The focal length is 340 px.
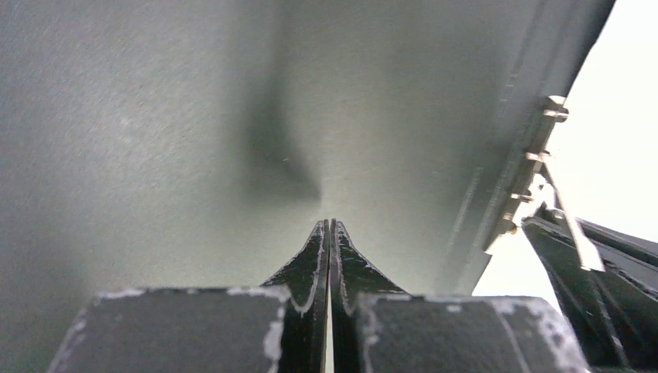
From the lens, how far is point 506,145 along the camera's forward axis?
0.18 meters

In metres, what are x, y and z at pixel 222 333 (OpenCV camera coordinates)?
(-0.010, 0.013, 0.031)

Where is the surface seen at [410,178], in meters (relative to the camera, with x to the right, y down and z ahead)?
(0.040, -0.005, 0.175)

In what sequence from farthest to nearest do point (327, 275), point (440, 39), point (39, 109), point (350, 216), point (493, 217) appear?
point (493, 217) > point (350, 216) > point (440, 39) > point (39, 109) > point (327, 275)

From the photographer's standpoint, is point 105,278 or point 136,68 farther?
point 105,278

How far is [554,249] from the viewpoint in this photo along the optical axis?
0.19 m

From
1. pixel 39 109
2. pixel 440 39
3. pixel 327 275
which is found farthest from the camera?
pixel 440 39

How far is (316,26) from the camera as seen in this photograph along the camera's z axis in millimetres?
135

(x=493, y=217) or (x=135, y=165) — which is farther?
(x=493, y=217)

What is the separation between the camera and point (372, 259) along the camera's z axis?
19.3 centimetres

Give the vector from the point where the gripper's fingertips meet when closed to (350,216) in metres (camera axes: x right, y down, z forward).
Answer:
(0.010, -0.003, 0.027)

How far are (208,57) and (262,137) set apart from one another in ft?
0.12

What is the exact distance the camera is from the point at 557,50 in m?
0.16

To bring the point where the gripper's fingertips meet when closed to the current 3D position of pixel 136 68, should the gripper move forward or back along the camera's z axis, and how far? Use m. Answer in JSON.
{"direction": "back", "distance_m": 0.023}

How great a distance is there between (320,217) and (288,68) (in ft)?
0.24

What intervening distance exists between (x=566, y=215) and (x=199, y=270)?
0.20 meters

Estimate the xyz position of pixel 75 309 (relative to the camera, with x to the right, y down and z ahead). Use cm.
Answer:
(-12.7, 5.9, 16.2)

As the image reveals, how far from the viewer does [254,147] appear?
150mm

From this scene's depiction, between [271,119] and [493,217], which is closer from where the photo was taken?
[271,119]

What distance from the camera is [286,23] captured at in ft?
0.43

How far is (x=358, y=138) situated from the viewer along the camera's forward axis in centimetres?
15.9

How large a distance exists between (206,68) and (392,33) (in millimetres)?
78

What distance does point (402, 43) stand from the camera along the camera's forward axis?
0.14 m

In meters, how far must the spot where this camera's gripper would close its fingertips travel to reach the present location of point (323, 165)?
0.03

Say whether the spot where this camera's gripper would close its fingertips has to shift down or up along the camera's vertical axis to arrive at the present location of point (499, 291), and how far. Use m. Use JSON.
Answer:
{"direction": "down", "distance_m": 0.052}

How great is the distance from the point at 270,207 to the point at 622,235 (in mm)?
179

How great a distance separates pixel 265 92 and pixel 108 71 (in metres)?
0.06
